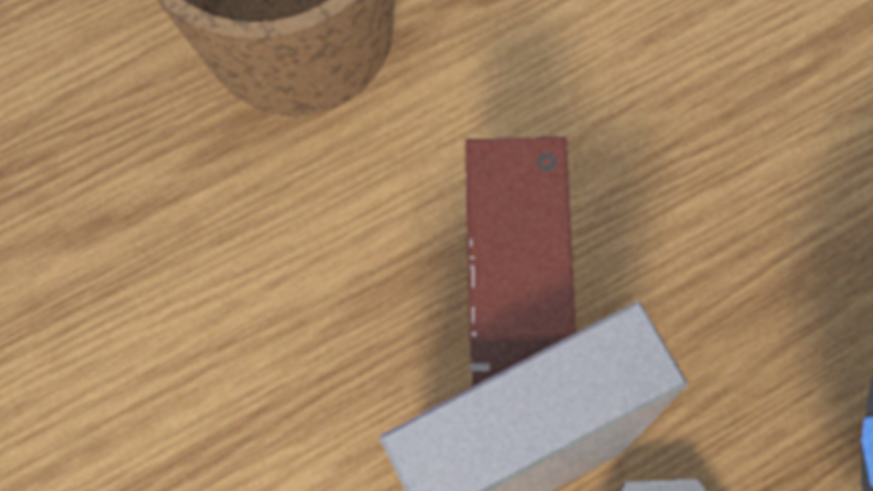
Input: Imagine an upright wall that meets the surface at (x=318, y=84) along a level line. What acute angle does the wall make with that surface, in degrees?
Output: 6
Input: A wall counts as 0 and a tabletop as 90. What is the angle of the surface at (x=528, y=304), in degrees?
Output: 90
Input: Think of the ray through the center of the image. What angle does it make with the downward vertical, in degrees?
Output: 19
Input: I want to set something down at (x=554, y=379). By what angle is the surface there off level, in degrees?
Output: 0
